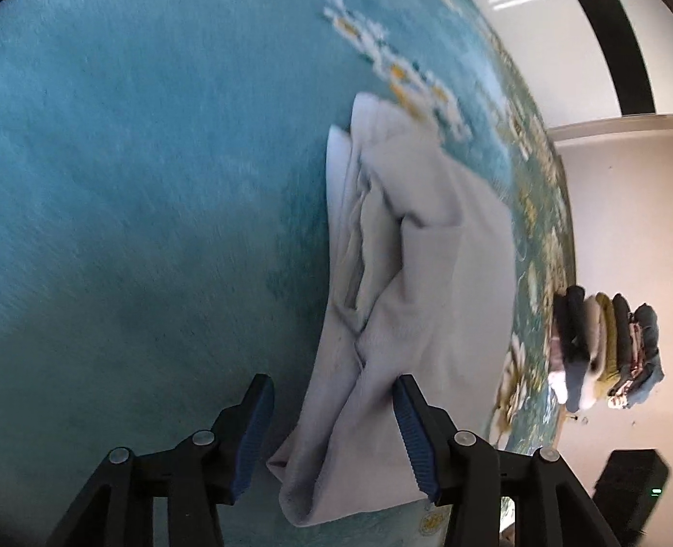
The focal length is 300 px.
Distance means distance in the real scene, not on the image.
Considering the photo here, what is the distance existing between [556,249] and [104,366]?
36.42 inches

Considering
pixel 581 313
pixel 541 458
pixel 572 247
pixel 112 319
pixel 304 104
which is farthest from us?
pixel 572 247

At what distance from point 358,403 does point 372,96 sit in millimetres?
225

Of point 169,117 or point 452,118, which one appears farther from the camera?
point 452,118

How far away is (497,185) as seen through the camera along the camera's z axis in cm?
37.7

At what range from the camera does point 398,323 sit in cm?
14.3

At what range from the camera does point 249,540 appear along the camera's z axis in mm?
115

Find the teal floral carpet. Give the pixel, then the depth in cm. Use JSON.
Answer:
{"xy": [107, 180], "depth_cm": 10.2}

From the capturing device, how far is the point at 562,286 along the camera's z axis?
684 millimetres

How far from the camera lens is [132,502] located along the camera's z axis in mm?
44

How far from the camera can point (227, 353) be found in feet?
0.426

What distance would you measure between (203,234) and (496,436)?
39.0 cm

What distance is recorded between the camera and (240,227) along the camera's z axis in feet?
0.466

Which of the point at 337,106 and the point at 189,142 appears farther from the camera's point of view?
the point at 337,106

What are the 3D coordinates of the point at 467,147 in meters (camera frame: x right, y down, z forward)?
(0.164, -0.160, 0.327)

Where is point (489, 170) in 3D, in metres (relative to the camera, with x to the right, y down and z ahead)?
(0.218, -0.149, 0.369)

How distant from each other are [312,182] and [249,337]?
9.5 centimetres

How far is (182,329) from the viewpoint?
4.65 inches
